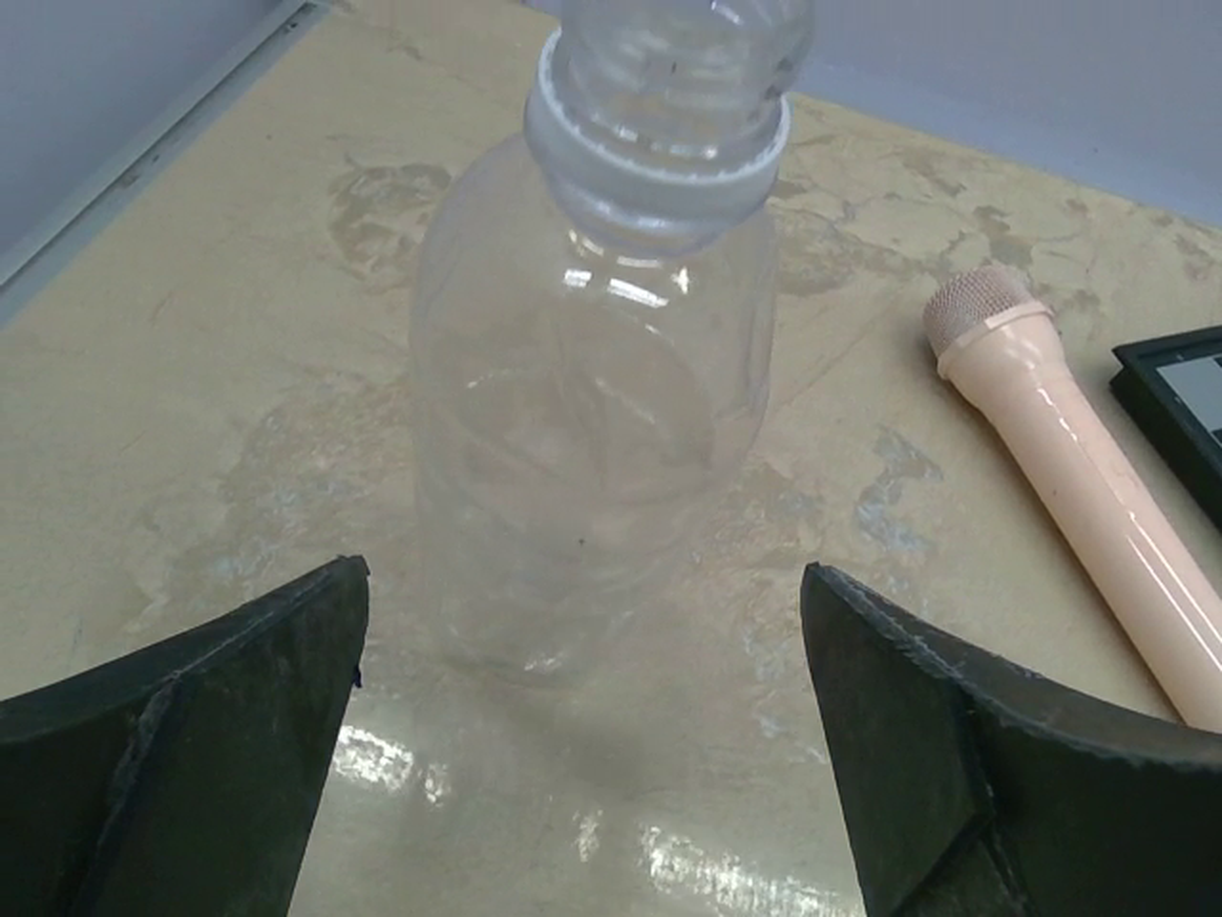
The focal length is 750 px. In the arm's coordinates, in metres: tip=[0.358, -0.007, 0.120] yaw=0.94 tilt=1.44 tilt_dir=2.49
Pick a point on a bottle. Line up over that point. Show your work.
Bottle: pixel (592, 348)
Where the gripper would land: (550, 728)
Gap right in the image ≈ 0.010 m
Gap up in the image ≈ 0.154 m
Image right, in the arm's axes = (cos(yaw), sin(yaw)) = (cos(0.94), sin(0.94)) = (0.590, 0.808)
Image up, in the arm's axes = (-sin(yaw), cos(yaw)) = (-0.808, 0.590)
Move = gap right × image right + gap up × image up = 0.010 × (0.590, 0.808) + 0.154 × (-0.808, 0.590) = (-0.119, 0.099) m
New position = tip + move = (0.358, -0.007) + (-0.119, 0.099) = (0.239, 0.092) m
Distance to move = √((-0.119)² + 0.099²) = 0.155 m
Already lined up (within 0.02 m)? 0.155 ≥ 0.02, so no
